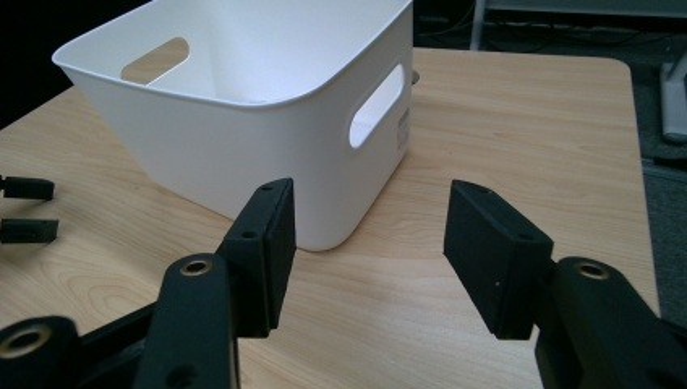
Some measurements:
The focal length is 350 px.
Check whether the spot at (229, 136) lies at a greater depth than the spot at (511, 201). Yes or no? Answer: No.
Which one's nearer, the spot at (96, 302) or the spot at (494, 367)? Answer: I'd say the spot at (494, 367).
What is the distance between the camera and the spot at (469, 67)? Round it. Answer: About 45 centimeters from the camera.
